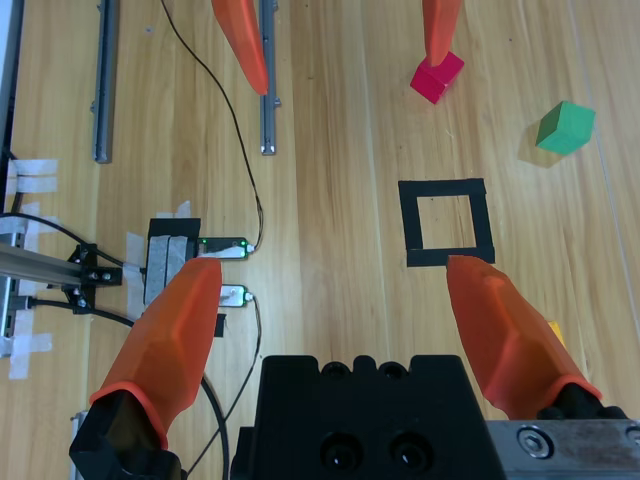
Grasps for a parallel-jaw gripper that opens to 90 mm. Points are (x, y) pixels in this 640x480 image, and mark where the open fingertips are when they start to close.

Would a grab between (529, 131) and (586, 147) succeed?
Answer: Yes

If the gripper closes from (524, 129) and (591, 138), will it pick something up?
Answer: Yes

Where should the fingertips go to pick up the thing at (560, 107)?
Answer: [[554, 164], [558, 100]]

